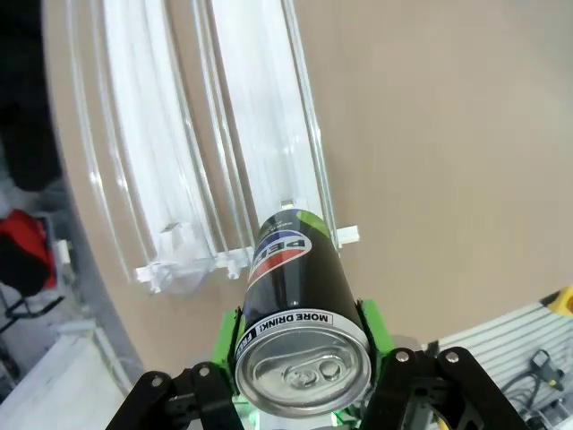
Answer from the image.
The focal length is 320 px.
Operator: From the camera's point of view, how much farther is the spot at [145, 350] than the can at pixel [300, 305]? A rough figure will do. Reply in plain English.
Robot: 10 inches behind.
Operator: The spot at [531, 298] vs the spot at [423, 390]: is the first one farther from the camera?
Robot: yep
Operator: please estimate depth for the spot at [48, 214]
A rough figure will do. Reply in plain English.
Robot: Roughly 43 inches.
Operator: What distance separates the spot at [531, 298] from the spot at [323, 393]? A rough figure will do. Reply in plain English.
Robot: Around 17 inches.
Operator: How far off is the spot at [323, 393] from whoever took this picture? A rough figure will do. Reply in plain English.
Robot: Its depth is about 4 inches.
